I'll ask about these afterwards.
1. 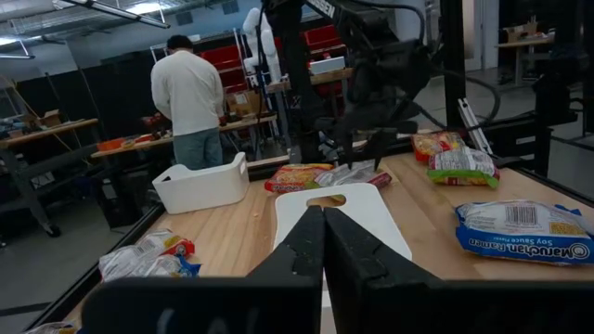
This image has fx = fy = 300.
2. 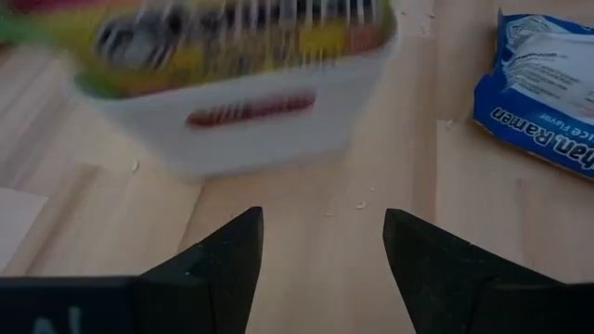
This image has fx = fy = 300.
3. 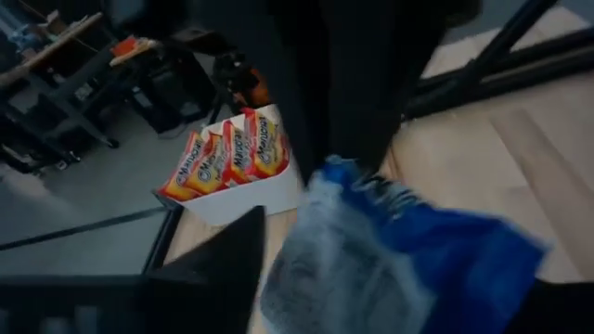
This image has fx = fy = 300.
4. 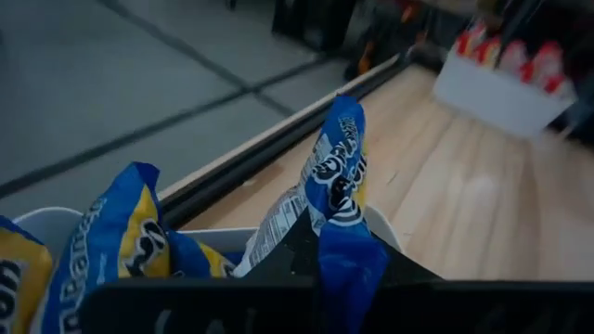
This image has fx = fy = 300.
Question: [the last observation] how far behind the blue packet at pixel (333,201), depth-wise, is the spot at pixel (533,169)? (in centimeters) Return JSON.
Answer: {"estimate_cm": 33.5}

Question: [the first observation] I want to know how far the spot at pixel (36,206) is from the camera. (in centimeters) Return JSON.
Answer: {"estimate_cm": 298.3}

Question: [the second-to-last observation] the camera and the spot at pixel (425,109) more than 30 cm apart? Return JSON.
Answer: {"estimate": true}

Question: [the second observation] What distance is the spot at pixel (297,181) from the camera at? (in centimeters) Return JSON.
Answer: {"estimate_cm": 18.7}

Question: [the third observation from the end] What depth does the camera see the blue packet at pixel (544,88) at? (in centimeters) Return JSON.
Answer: {"estimate_cm": 16.8}

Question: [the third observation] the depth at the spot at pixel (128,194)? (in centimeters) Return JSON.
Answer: {"estimate_cm": 238.5}

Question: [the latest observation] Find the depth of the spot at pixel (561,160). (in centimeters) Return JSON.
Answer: {"estimate_cm": 47.3}

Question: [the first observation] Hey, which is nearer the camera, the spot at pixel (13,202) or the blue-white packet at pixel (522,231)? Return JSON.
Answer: {"estimate": "blue-white packet at pixel (522,231)"}

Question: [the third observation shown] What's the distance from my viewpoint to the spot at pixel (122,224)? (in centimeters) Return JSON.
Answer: {"estimate_cm": 214.4}

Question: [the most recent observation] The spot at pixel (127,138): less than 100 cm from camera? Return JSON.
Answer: {"estimate": false}

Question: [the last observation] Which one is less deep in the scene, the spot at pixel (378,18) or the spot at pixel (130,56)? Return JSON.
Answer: {"estimate": "spot at pixel (130,56)"}

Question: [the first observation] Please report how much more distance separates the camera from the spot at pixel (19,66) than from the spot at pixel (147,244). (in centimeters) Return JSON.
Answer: {"estimate_cm": 327.7}

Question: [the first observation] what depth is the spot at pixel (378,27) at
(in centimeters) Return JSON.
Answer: {"estimate_cm": 49.1}

